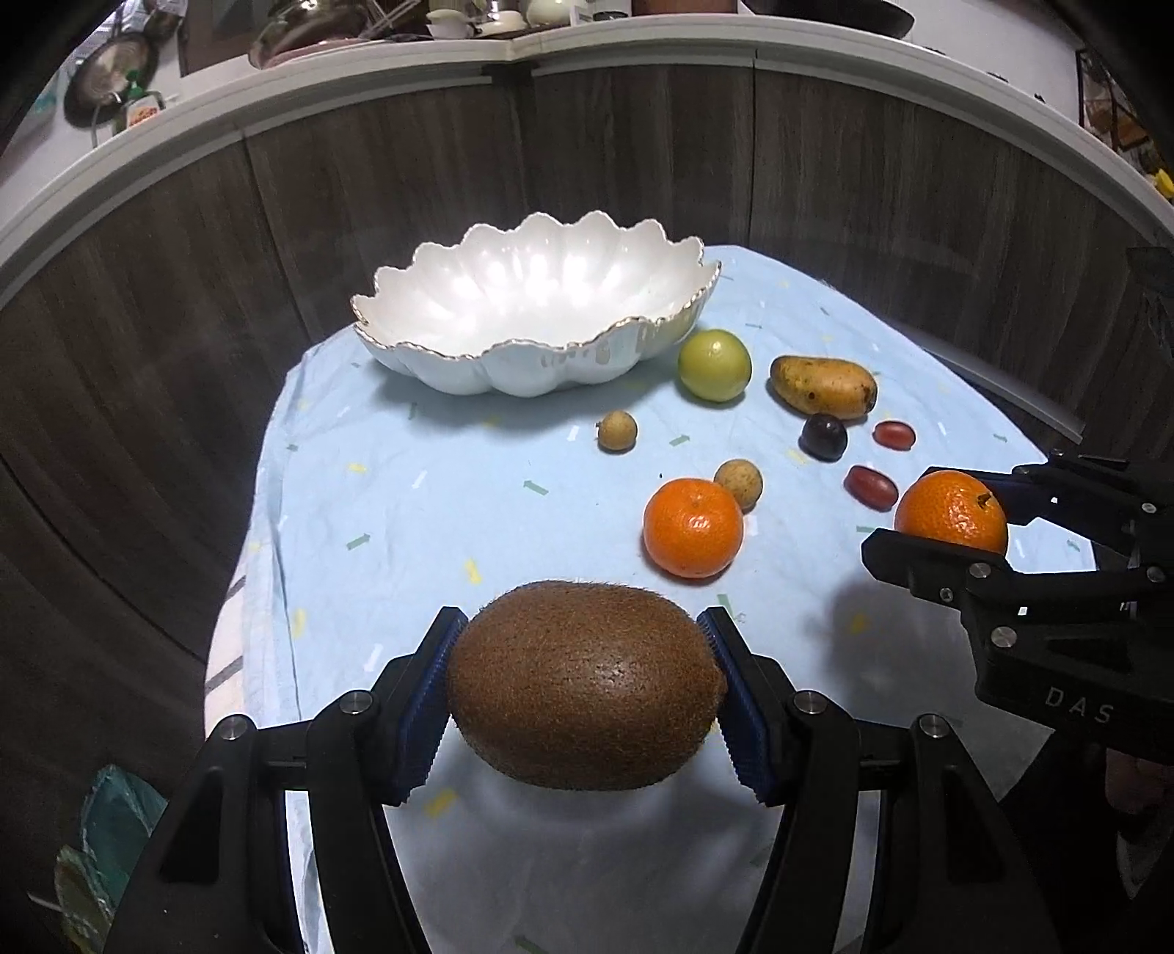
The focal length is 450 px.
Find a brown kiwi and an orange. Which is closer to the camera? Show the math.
Brown kiwi: at (596, 687), depth ≈ 7.4 cm
Orange: at (690, 518), depth ≈ 18.1 cm
Comparison: 7.4 < 18.1
Closer to the camera: brown kiwi
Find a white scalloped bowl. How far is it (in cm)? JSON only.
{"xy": [532, 310], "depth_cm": 38.3}
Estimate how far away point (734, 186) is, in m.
0.464
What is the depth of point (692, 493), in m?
0.188
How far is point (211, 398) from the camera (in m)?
0.365
